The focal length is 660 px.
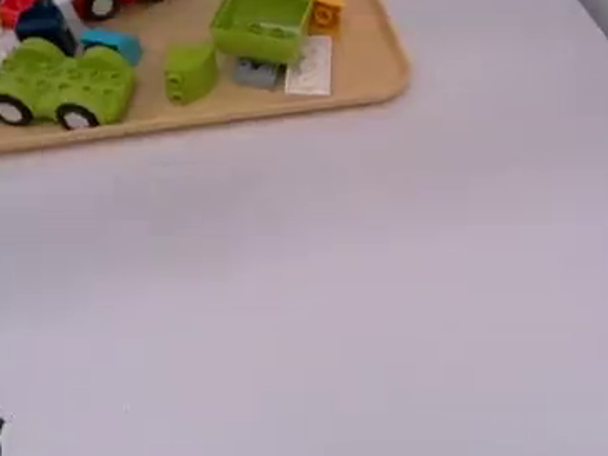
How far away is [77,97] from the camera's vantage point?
43.0 centimetres

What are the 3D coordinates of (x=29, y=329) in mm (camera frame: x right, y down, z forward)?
(-151, 56, 365)

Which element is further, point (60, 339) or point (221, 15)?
point (221, 15)

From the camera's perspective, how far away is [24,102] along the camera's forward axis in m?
0.428

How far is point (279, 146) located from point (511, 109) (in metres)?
0.173

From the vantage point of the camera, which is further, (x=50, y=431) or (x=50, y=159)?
(x=50, y=159)

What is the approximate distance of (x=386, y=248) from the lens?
40.0cm

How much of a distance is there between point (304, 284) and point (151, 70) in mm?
214

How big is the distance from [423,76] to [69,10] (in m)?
0.269

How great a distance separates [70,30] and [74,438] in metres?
0.297

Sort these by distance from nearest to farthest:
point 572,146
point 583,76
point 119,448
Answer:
point 119,448 → point 572,146 → point 583,76

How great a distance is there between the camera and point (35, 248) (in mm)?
395

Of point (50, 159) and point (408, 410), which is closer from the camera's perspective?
point (408, 410)

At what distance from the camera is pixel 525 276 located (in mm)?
390

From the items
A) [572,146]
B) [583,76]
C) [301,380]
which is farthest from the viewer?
[583,76]

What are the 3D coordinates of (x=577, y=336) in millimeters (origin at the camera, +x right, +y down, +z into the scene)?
(152, 60, 368)

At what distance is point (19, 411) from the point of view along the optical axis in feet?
1.111

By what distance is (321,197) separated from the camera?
0.421 meters

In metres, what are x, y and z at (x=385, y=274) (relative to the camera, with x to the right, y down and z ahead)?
(0.048, 0.027, 0.389)

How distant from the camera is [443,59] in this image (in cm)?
50.4

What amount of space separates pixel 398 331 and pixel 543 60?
0.888 feet

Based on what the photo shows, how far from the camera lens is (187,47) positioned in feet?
1.491

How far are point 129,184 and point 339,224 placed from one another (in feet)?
0.455
